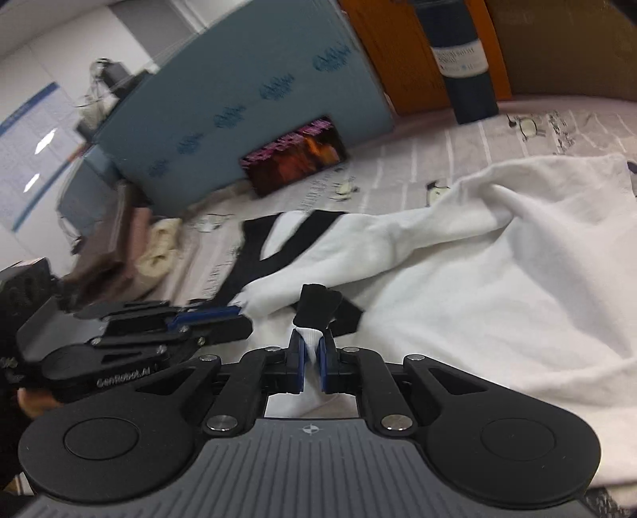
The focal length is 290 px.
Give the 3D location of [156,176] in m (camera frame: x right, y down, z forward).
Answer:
(-0.285, -0.167, 0.490)

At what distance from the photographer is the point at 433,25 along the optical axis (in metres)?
0.23

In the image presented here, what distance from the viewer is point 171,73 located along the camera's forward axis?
342mm

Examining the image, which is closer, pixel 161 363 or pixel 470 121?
pixel 161 363

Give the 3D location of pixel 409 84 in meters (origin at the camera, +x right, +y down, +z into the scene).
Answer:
(0.153, -0.275, 0.374)

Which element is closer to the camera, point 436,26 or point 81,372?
point 81,372

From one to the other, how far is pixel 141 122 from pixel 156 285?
11.31 inches

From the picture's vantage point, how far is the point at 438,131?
34.5 centimetres

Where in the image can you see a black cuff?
(318, 305)

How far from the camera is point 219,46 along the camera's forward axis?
1.034 feet

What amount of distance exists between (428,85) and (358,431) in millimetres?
464

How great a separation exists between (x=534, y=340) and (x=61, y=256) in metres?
1.74

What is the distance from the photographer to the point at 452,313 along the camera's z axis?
195 mm

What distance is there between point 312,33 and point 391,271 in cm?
32.0

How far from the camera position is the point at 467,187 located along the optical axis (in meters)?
0.23

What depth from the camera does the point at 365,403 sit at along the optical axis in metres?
0.07

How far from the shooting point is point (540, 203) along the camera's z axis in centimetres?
19.8

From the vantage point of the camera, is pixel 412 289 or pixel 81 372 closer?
pixel 81 372
